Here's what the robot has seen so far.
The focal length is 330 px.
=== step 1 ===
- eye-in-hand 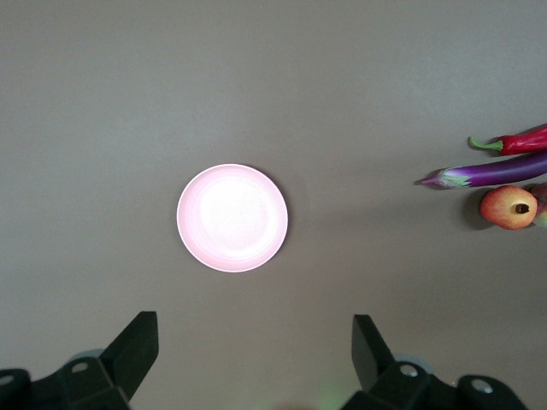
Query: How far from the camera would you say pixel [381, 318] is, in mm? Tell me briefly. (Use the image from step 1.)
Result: Roughly 645mm.
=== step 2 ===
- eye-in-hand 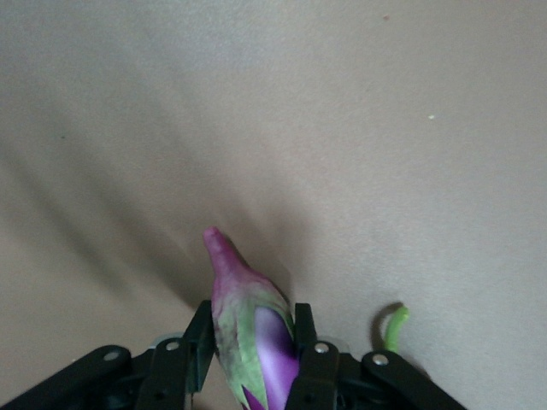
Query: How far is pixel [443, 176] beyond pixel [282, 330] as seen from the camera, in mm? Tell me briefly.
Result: by 24mm
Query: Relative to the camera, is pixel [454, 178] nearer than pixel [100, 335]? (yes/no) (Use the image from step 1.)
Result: yes
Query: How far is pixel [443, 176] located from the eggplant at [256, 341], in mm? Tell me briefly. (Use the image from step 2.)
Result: About 113mm apart.
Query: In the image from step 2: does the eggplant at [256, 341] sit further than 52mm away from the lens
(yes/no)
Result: yes
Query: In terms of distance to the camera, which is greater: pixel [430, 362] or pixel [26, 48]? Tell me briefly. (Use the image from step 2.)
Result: Pixel [430, 362], I'd say.
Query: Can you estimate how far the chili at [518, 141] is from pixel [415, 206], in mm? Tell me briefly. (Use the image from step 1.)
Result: Estimated: 194mm.
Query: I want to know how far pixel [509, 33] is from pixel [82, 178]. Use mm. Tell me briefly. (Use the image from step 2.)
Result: Somewhere around 201mm.
